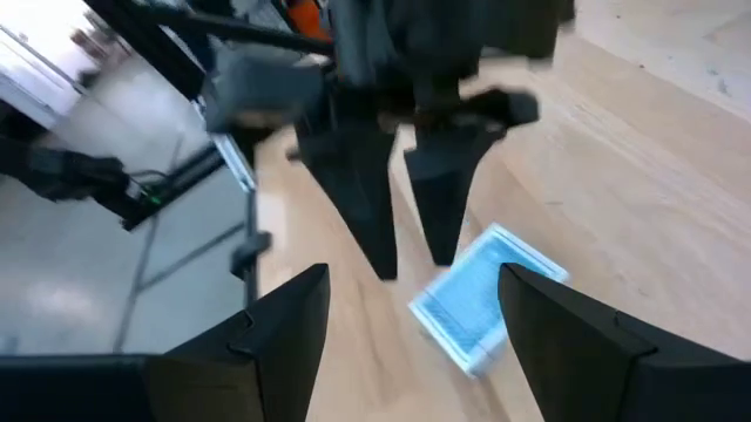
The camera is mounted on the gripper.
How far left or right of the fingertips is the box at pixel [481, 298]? 60 mm to the right
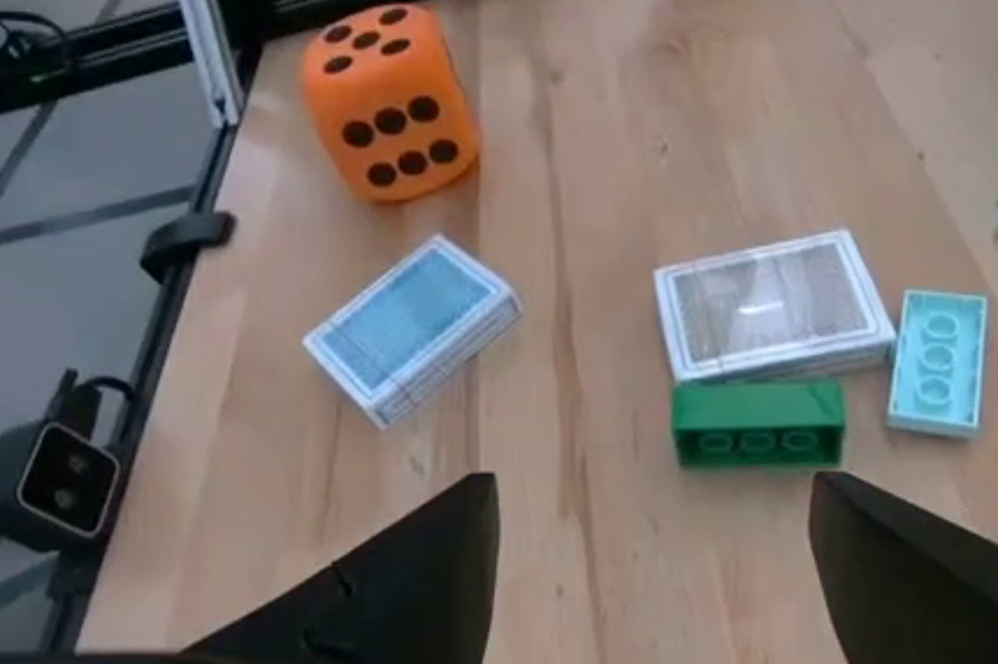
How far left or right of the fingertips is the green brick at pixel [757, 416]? 56 mm to the right
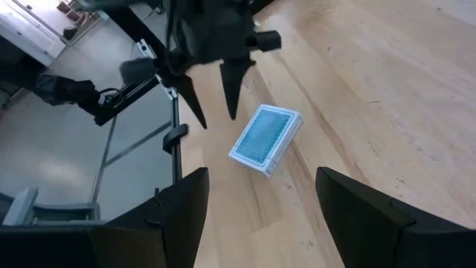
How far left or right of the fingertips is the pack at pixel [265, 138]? 23 mm to the right
